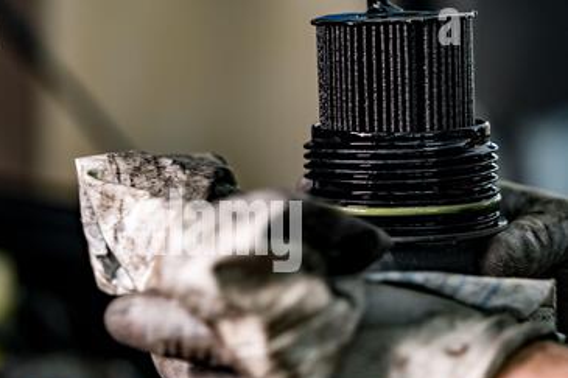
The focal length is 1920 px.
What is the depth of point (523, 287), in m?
0.80
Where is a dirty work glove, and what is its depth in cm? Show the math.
Position in the image: (315, 336)
Edges: (109, 308), (542, 336)
Apparent span = sqrt((542 - 109)**2 + (336 - 308)**2) = 434 px
Physical span ~ 17.1 cm
Distance from the camera = focal length * physical span / apparent span = 1920 * 17.1 / 434 = 75.6 cm
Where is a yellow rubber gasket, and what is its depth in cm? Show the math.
Position in the image: (417, 209)
Edges: (336, 207), (498, 206)
Apparent span = sqrt((498 - 336)**2 + (207 - 206)**2) = 162 px
Physical span ~ 6.9 cm
Distance from the camera = focal length * physical span / apparent span = 1920 * 6.9 / 162 = 81.8 cm
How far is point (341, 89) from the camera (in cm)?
82.0
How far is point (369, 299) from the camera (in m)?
0.77
